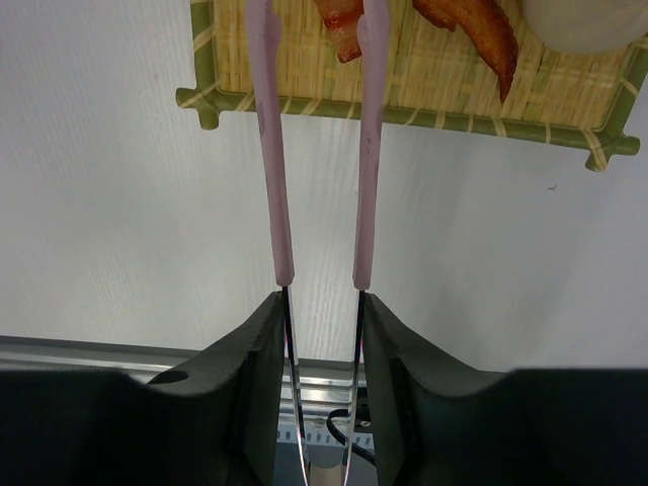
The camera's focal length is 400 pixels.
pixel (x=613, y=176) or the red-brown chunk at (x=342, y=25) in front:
The red-brown chunk at (x=342, y=25)
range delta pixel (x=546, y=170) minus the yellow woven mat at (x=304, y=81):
4 cm
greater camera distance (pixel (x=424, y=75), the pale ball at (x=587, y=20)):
Pixel (x=424, y=75)
